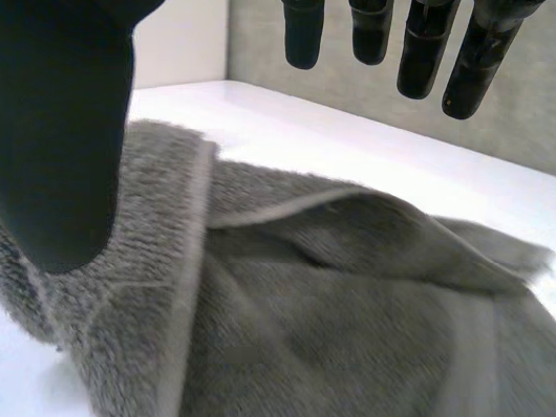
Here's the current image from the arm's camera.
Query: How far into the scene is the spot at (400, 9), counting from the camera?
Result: Looks like 67.7 centimetres.
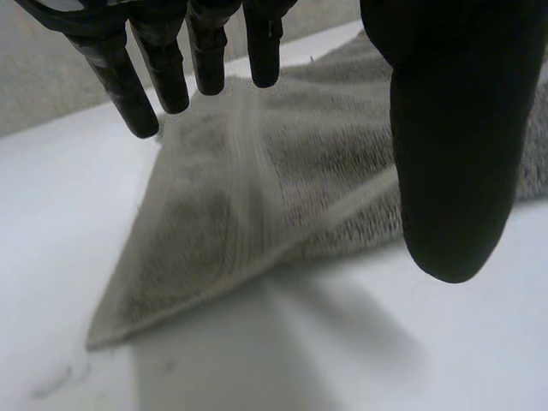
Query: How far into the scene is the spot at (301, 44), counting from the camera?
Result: Looks like 67.3 centimetres.
